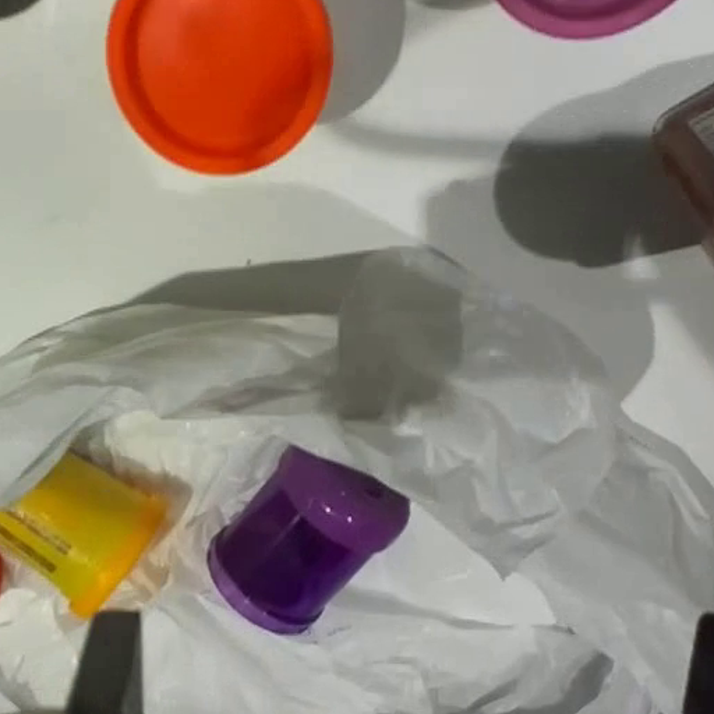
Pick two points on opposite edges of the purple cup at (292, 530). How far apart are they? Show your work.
Real span ≈ 4.3 cm
Endpoints: (251, 497), (352, 579)
Span in pixels = sqrt((352 - 251)^2 + (579 - 497)^2) = 130 px
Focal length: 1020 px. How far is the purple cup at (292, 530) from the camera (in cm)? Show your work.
Distance from the camera = focal length * real span / span in pixels = 1020 * 4.3 / 130 = 33.7 cm
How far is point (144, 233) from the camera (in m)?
0.312
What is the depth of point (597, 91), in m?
0.273
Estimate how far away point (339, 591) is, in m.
0.379
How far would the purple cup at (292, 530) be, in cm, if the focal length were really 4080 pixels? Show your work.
Distance from the camera = focal length * real span / span in pixels = 4080 * 4.3 / 130 = 135.0 cm
